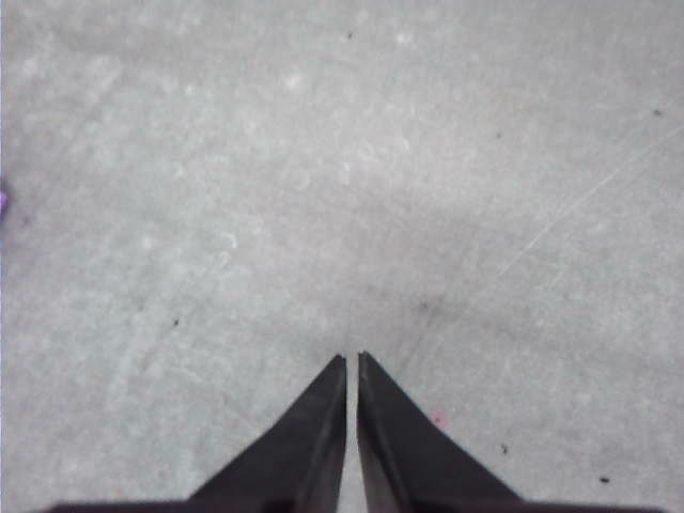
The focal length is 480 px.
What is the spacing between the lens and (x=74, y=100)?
0.340 m

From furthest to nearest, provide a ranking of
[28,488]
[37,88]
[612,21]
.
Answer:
[612,21] → [37,88] → [28,488]

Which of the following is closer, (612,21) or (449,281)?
(449,281)

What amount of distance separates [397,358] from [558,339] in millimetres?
94

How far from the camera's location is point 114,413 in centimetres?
26.4

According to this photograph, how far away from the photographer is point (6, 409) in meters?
0.264

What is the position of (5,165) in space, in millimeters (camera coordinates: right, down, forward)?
(-228, -60, 320)

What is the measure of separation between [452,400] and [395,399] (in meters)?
0.183

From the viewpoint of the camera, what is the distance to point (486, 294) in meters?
0.289

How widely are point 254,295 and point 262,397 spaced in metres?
0.059

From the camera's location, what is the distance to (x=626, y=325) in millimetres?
283

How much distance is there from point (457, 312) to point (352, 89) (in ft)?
0.573

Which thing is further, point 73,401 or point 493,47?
point 493,47

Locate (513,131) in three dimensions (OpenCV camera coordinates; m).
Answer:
(0.111, -0.084, 0.332)

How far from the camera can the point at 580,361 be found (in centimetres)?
27.5

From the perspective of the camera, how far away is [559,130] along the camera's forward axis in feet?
1.088

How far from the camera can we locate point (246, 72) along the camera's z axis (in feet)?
1.147

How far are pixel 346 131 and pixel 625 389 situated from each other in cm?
23.1

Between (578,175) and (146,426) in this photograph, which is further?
(578,175)

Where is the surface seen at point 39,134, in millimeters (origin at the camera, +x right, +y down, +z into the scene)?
(-212, -82, 330)

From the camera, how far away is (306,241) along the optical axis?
11.88 inches

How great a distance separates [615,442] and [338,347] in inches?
6.17

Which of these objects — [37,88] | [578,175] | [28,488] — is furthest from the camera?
[37,88]
